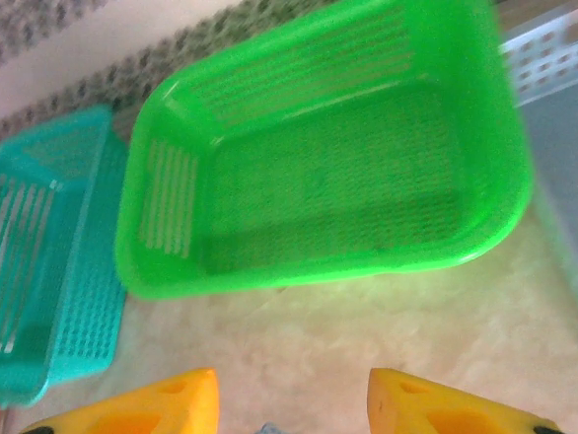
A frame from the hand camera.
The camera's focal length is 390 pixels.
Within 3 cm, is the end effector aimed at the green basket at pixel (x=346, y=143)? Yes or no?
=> no
